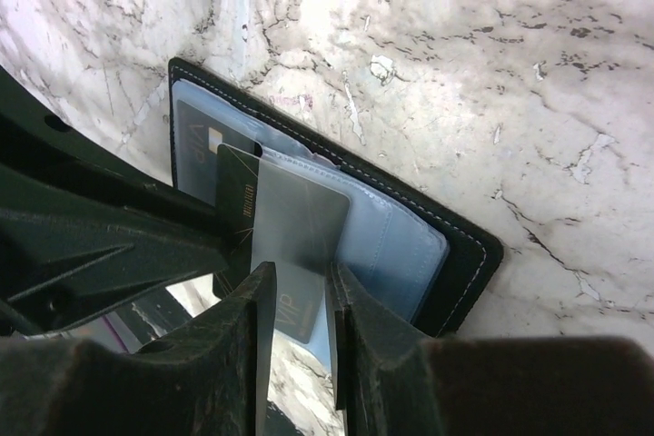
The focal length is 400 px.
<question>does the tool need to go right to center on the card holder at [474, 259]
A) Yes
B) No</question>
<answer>A)</answer>
